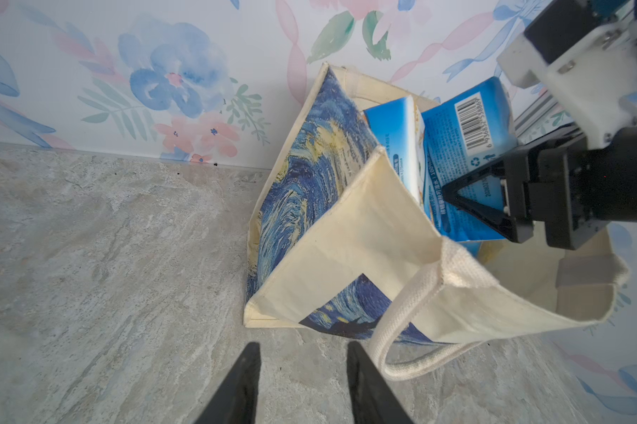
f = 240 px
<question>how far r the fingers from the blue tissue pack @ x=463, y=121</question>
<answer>237mm</answer>
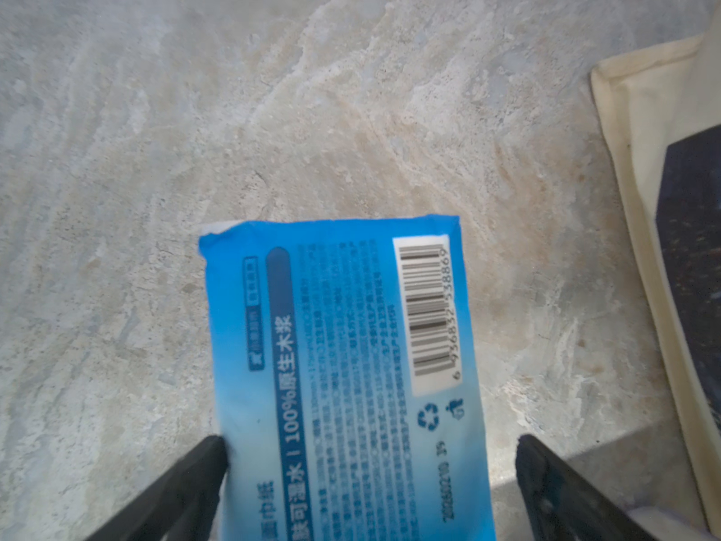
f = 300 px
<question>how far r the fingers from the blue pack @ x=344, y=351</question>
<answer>31mm</answer>
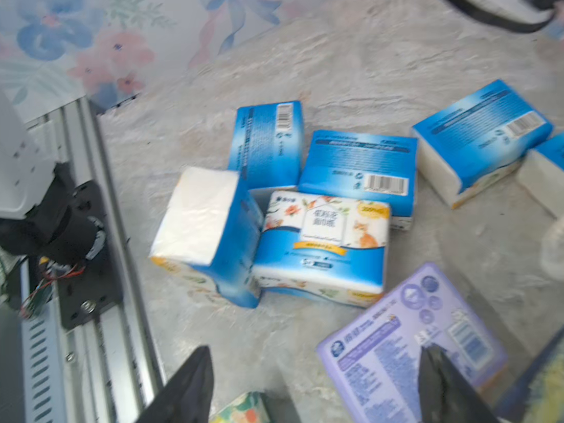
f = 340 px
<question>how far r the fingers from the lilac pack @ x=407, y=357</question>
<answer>236mm</answer>
